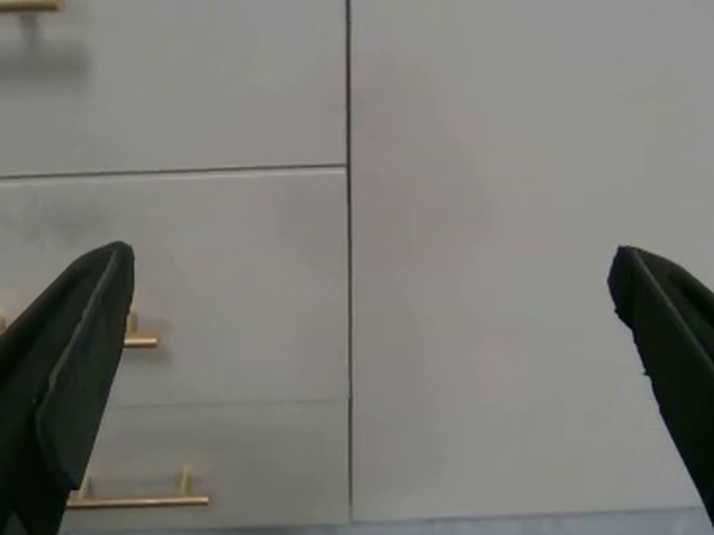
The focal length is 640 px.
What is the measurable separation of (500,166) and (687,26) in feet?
0.377

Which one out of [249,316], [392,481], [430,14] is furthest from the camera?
[392,481]

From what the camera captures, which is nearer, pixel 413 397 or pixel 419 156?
pixel 419 156

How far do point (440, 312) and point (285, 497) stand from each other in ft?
0.989

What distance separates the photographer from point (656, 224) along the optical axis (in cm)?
42.4

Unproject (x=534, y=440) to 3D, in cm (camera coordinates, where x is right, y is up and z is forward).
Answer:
(16.9, -16.7, 61.0)

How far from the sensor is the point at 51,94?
31.8 centimetres

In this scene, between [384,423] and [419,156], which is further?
[384,423]

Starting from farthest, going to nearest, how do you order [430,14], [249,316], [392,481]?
[392,481]
[249,316]
[430,14]

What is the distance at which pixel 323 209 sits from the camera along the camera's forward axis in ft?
1.272

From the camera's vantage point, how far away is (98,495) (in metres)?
0.607

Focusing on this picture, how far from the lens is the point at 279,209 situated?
38.4cm

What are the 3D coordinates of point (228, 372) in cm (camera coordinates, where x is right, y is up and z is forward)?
(-10.1, -8.3, 49.1)

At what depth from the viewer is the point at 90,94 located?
320 millimetres

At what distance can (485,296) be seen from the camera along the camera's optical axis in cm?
45.9

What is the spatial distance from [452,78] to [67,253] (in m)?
0.258

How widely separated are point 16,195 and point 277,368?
0.741 ft

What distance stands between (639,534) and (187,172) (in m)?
0.698

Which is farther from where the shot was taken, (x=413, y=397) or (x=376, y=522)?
(x=376, y=522)

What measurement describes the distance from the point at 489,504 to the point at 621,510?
0.180 meters

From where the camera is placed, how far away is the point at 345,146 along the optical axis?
0.357m

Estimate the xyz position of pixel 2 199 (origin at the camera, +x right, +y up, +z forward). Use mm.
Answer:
(-207, 40, 360)

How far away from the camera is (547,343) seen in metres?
0.504
